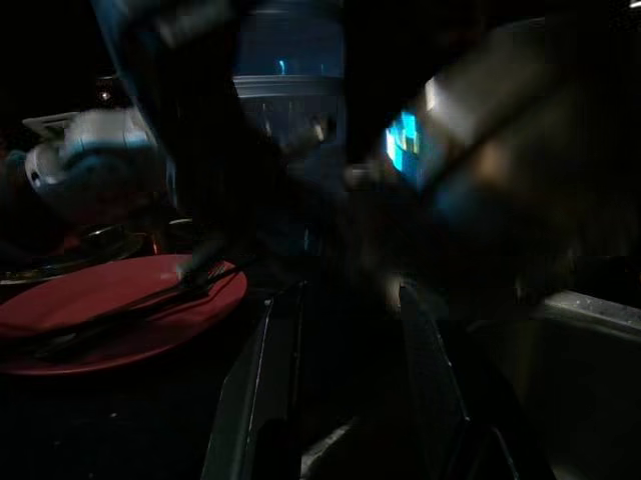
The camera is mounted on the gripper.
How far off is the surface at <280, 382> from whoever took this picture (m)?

Close to 0.073 meters.

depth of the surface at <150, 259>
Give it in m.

Close to 0.447 meters.

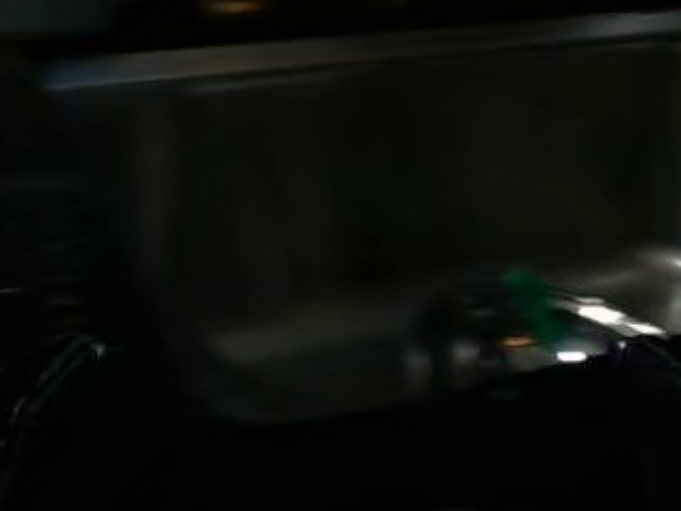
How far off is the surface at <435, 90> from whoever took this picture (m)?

Close to 0.570 meters.

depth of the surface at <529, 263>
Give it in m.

Close to 0.641 meters.

